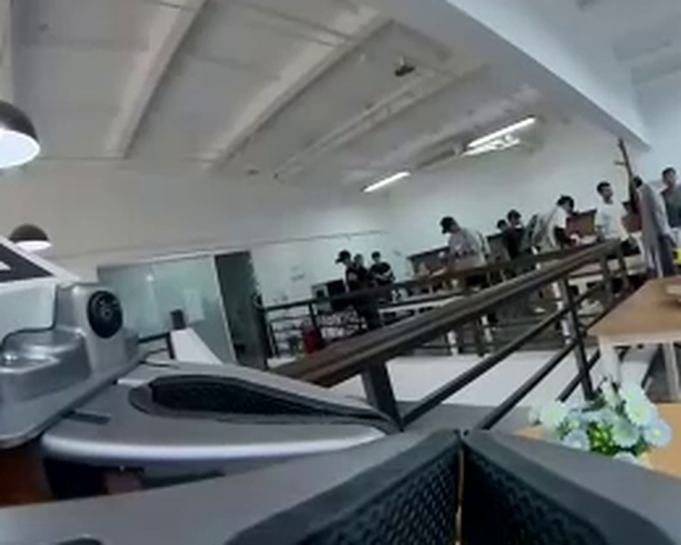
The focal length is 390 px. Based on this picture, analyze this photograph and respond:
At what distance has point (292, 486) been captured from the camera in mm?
79

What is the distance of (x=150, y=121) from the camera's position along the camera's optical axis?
498.0 cm

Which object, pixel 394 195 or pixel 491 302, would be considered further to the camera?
pixel 394 195

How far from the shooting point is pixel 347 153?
6227 millimetres

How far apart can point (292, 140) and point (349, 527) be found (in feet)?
20.47

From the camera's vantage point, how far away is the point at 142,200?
6309 millimetres

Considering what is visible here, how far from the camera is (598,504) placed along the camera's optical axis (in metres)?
0.06

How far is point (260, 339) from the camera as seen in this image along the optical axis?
6753 millimetres

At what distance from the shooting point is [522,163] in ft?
17.22

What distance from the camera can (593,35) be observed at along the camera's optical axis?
9.957ft

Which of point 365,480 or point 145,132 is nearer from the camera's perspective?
point 365,480

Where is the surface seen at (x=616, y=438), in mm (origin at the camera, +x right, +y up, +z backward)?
(304, -203, -364)

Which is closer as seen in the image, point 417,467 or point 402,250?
point 417,467

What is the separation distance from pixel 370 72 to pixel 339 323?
327.2 cm

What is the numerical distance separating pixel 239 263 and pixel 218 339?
1318 millimetres

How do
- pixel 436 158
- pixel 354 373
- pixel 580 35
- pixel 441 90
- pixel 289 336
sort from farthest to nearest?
pixel 289 336, pixel 436 158, pixel 441 90, pixel 580 35, pixel 354 373

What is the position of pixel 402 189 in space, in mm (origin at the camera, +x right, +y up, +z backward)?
(935, 1306, -6154)

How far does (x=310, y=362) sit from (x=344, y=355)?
79mm

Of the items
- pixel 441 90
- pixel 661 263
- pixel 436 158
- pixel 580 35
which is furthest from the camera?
pixel 436 158

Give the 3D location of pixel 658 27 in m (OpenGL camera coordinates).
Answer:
(3.525, 2.945, -3.118)

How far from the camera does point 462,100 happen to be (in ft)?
16.14

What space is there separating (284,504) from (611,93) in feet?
14.10

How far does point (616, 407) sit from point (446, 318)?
2.283 ft
